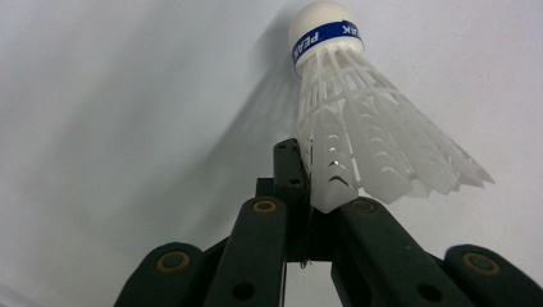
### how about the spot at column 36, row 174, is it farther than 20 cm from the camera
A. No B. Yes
A. No

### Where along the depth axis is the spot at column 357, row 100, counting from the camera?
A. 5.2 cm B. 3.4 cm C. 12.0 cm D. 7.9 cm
D. 7.9 cm

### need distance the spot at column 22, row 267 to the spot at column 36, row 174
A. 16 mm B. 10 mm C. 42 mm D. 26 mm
C. 42 mm

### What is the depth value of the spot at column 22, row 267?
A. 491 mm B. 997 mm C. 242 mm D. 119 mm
D. 119 mm

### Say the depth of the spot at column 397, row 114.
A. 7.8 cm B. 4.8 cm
A. 7.8 cm

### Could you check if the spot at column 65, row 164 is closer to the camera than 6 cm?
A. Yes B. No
B. No

